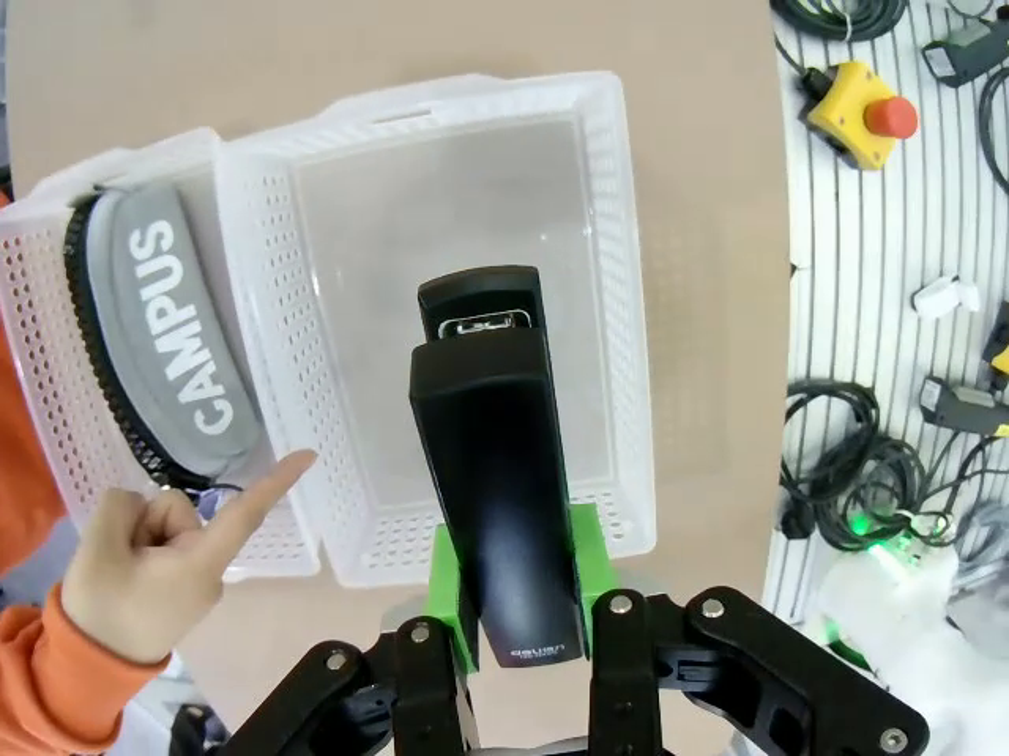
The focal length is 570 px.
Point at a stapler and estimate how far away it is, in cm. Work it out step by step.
Location: (492, 490)
Endpoints: (432, 477), (563, 459)
Size in the image = √((563 - 432)² + (477 - 459)²) = 132 px
True size ≈ 2.7 cm
Depth = focal length · true size / size in the image = 570 · 2.7 / 132 = 11.7 cm
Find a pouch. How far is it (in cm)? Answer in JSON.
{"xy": [166, 339], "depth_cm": 32.7}
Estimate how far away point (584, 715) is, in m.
0.52
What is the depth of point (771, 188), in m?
0.34
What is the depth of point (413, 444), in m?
0.40
